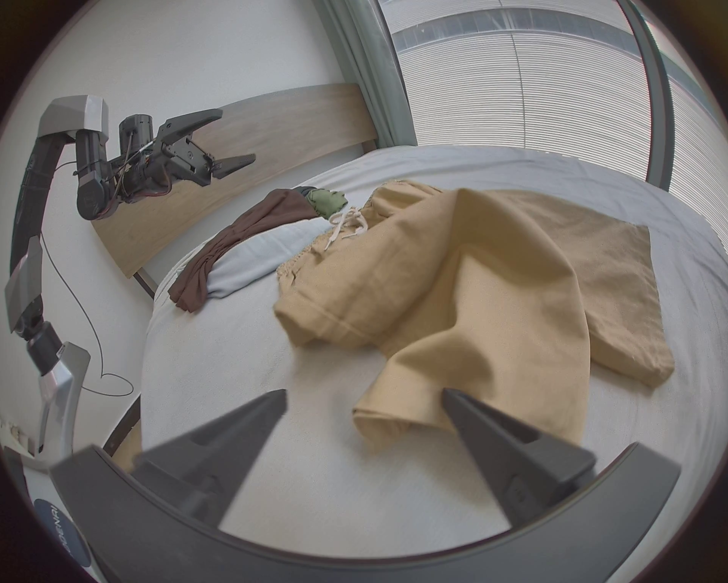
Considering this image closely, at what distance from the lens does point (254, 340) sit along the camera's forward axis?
21.2 cm

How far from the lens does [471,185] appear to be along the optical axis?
354mm

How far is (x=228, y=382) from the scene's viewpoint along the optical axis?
0.567ft

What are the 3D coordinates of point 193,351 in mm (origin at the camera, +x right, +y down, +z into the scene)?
(-244, 86, 221)

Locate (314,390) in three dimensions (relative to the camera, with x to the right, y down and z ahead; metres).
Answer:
(-0.042, 0.083, 0.153)

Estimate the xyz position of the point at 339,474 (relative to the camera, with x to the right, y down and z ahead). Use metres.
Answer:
(-0.016, 0.119, 0.100)

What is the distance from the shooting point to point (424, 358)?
3.74 inches

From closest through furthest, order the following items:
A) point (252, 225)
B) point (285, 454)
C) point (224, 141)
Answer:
point (285, 454) → point (252, 225) → point (224, 141)

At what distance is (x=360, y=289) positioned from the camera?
0.351 ft

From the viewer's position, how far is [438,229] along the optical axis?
0.372 feet

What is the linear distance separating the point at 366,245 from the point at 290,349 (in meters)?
0.14

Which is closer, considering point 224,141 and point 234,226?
point 234,226

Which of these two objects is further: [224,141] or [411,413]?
[224,141]

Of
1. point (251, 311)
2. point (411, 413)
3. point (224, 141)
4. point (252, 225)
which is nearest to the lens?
point (411, 413)

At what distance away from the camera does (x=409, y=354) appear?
97mm

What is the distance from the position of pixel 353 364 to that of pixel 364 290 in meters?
0.08

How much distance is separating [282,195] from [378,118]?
99.5 cm

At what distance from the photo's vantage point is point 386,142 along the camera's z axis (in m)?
1.06

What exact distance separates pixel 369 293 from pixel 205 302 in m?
0.36

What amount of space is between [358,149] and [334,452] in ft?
4.47

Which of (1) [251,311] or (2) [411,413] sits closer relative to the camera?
(2) [411,413]

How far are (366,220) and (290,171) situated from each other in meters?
0.78

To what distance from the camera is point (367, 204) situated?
1.030ft
